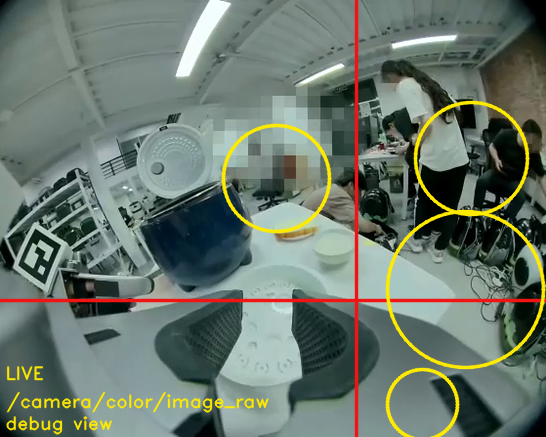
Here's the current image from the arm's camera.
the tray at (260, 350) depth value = 180 mm
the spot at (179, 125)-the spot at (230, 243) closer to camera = The spot at (230, 243)
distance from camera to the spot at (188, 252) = 275 mm
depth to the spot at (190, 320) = 59 mm
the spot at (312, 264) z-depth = 327 mm
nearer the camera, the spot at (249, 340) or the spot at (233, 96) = The spot at (249, 340)
